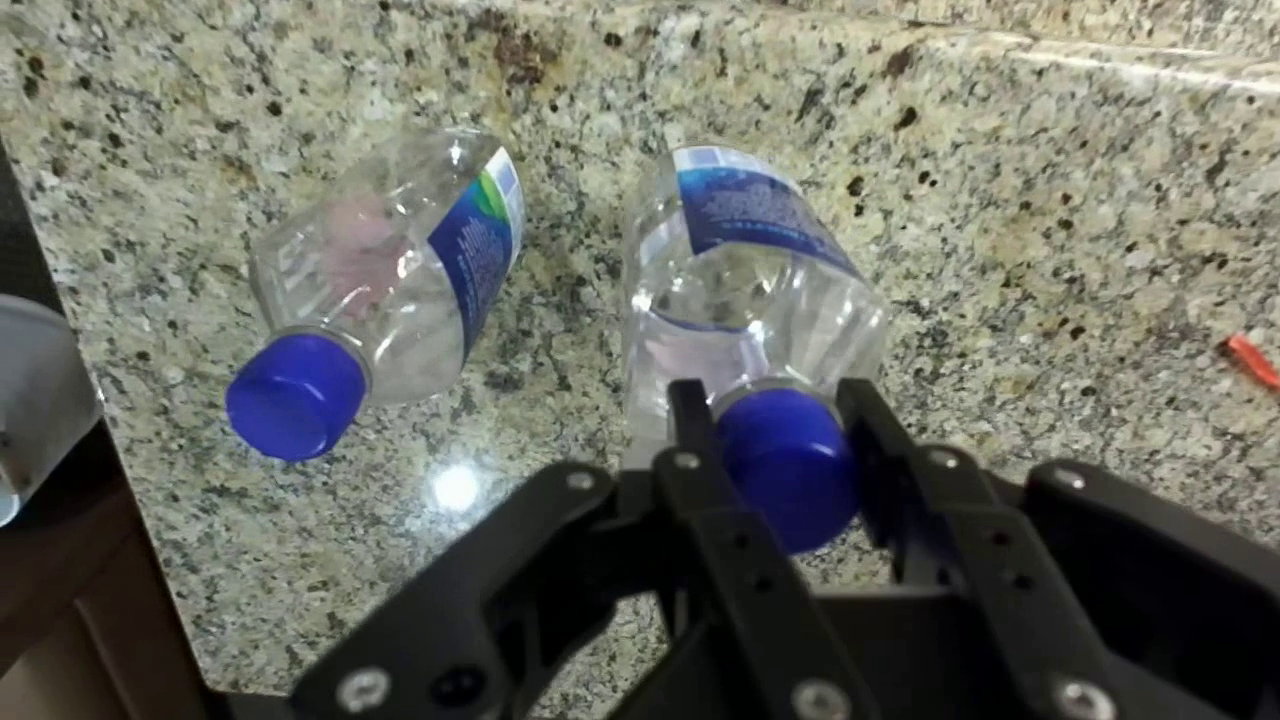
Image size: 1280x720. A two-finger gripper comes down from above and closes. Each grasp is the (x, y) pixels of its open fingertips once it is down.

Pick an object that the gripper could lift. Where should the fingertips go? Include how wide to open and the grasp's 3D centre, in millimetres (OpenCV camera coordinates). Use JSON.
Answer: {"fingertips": [[211, 262], [446, 419]], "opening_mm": 76, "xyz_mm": [-89, -5, 212]}

